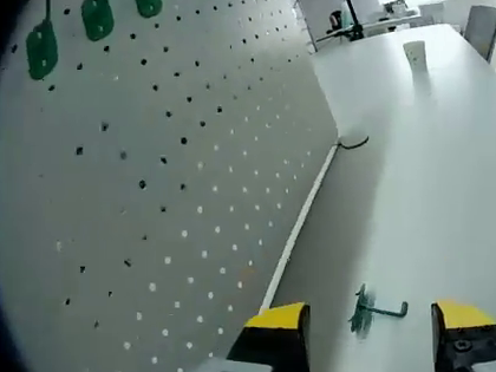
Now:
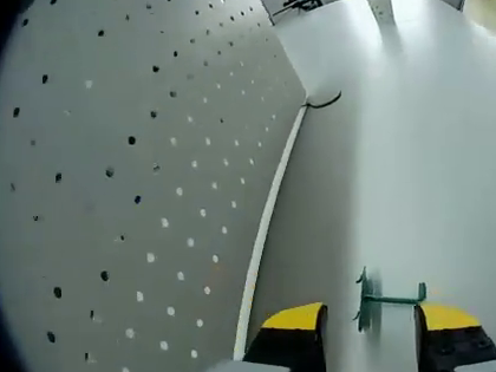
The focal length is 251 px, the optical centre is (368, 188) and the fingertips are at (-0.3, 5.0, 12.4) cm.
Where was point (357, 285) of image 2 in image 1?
[355, 296]
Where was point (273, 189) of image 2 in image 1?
[298, 223]
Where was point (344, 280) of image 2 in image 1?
[347, 293]
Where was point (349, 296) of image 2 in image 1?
[349, 305]
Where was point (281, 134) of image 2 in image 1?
[311, 170]
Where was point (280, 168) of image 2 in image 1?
[306, 204]
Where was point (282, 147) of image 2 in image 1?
[311, 183]
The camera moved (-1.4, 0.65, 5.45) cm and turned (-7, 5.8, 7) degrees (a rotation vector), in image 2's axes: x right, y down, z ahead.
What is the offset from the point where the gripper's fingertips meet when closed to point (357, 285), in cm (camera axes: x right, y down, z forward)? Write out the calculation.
Match in image 1: (355, 296)
Lens distortion: too large to triangulate
Depth ≈ 17.0 cm
Right of the camera ≈ -0.8 cm
Down from the camera ≈ 6.9 cm
Offset = (right, down, depth) - fingertips = (-0.8, 6.9, 17.0) - (-0.3, 5.0, 12.4) = (-0.5, 1.9, 4.6) cm
Between the fingers? no
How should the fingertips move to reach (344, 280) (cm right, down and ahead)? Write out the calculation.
Match in image 1: (347, 293)
Lens distortion: too large to triangulate
Depth ≈ 17.5 cm
Right of the camera ≈ -1.8 cm
Down from the camera ≈ 6.8 cm
Offset = (right, down, depth) - fingertips = (-1.8, 6.8, 17.5) - (-0.3, 5.0, 12.4) = (-1.5, 1.8, 5.1) cm
Between the fingers? no
